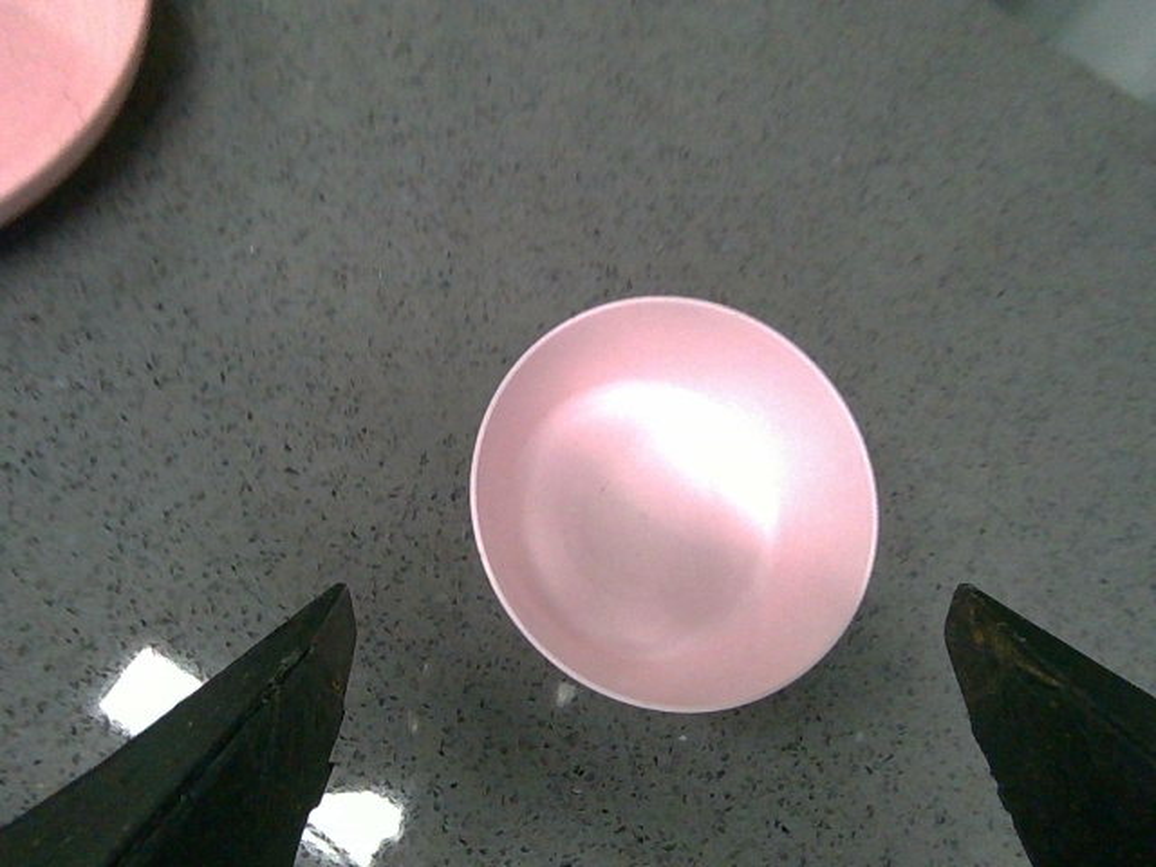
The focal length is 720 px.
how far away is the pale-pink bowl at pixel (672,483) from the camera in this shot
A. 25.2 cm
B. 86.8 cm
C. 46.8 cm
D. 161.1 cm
A
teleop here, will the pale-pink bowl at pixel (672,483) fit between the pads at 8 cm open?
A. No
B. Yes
A
